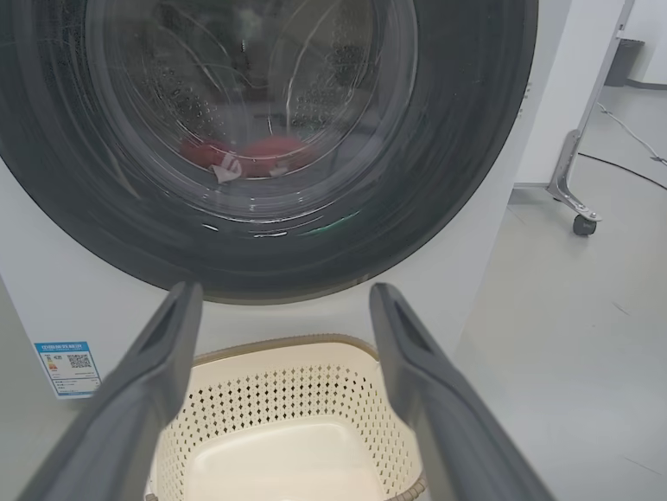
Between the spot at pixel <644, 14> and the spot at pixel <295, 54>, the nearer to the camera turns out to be the spot at pixel <295, 54>.
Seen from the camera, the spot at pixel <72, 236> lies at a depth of 14.9 in.
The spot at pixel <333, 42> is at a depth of 15.8 in.
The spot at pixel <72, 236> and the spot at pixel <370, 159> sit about 11.9 in from each other.
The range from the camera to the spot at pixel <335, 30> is 15.5 in.
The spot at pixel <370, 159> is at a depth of 17.1 in.
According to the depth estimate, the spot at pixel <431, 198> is 16.3 in from the camera.
